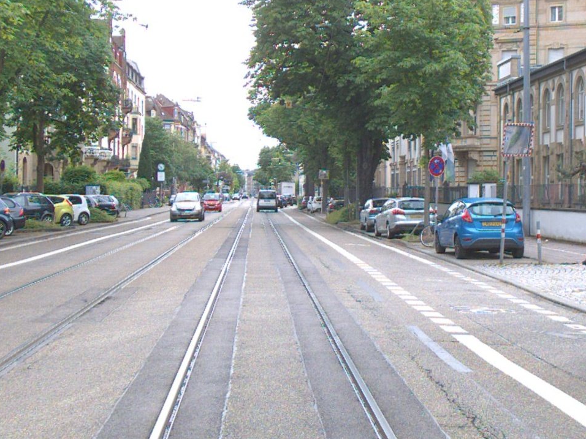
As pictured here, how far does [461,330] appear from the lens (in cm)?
1154

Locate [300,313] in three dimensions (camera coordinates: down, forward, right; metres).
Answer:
(1.14, 12.55, 0.09)

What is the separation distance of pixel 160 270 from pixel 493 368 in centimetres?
1115

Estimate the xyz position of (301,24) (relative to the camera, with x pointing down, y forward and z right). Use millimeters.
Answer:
(-8387, 44301, 402)

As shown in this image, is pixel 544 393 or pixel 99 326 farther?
pixel 99 326

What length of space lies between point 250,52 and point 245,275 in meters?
36.9

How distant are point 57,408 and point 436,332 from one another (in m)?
5.41

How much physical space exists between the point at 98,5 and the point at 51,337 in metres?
31.8

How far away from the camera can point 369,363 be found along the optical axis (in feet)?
29.4

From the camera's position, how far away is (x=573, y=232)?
30230 millimetres

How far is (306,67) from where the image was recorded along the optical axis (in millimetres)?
54153

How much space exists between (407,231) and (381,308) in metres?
20.4

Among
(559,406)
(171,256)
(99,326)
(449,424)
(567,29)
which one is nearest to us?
(449,424)

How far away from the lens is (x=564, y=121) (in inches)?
1978

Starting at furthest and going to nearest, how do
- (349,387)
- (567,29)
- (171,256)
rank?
1. (567,29)
2. (171,256)
3. (349,387)

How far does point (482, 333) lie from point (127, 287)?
6633 mm

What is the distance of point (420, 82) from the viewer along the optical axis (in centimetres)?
3455

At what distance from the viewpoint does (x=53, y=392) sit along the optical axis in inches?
300

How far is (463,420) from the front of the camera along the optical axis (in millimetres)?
6754

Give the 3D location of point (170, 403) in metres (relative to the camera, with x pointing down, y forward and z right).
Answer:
(1.27, 7.20, -0.89)

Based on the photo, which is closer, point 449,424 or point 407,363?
point 449,424

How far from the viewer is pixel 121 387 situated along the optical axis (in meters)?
7.82
